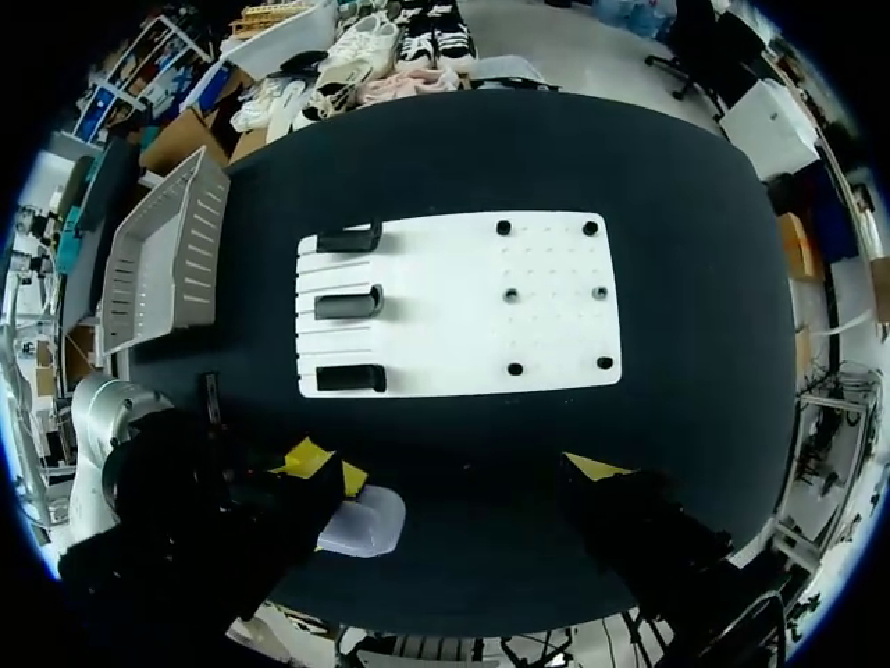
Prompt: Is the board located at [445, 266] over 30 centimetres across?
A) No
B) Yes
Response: A) No

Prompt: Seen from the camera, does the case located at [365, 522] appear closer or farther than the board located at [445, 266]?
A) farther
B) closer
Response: B) closer

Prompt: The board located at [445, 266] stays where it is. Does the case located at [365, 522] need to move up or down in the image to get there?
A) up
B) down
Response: A) up

